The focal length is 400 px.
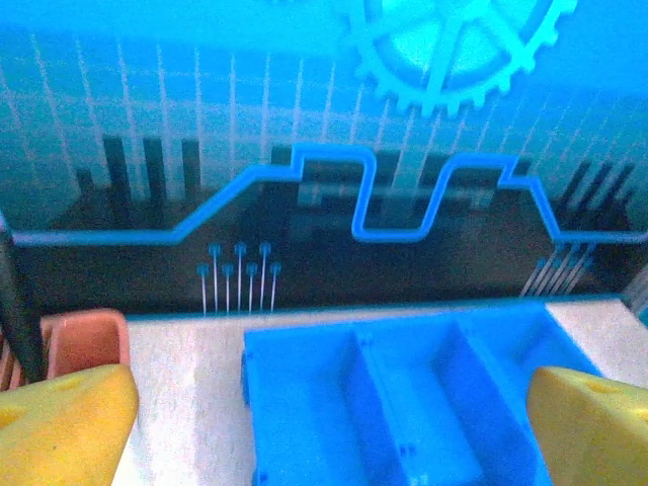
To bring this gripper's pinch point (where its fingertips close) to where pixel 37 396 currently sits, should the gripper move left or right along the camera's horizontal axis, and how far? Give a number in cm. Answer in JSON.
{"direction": "left", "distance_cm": 5.5}

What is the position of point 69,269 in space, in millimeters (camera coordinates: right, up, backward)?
(-362, -39, -555)

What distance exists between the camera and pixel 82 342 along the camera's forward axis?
1.191 ft

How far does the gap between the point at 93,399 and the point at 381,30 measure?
1.489ft

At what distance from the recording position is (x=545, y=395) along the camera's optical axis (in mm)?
86

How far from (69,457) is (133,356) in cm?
55.1

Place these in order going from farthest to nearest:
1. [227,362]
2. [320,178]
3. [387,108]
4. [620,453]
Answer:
[227,362], [320,178], [387,108], [620,453]

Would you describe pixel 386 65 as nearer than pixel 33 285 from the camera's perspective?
Yes

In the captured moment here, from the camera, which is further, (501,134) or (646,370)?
(646,370)

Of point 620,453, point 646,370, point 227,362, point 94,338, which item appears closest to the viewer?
point 620,453

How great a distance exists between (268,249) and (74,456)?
527 millimetres

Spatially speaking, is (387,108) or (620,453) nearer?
(620,453)

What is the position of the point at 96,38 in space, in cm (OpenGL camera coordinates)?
(-22.5, 20.1, -38.6)

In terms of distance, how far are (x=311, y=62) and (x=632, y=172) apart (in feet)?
1.831

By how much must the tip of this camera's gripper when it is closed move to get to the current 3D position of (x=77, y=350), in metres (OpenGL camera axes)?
(-0.231, -0.067, -0.270)

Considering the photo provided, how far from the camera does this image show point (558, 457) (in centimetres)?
8.2

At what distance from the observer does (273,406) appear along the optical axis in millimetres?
530

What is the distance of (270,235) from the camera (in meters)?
0.582

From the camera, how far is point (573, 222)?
0.684 metres

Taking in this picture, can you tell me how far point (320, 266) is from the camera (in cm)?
63.9

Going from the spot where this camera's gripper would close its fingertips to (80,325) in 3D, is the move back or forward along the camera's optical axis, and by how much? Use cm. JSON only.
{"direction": "forward", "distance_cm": 26.4}

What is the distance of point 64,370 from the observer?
343 millimetres

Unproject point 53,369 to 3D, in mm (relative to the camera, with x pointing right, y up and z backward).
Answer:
(-223, -104, -321)

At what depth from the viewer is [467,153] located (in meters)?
0.556

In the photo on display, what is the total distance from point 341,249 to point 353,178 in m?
0.127

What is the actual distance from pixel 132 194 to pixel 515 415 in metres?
0.536

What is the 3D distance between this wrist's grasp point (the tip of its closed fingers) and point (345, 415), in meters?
0.485
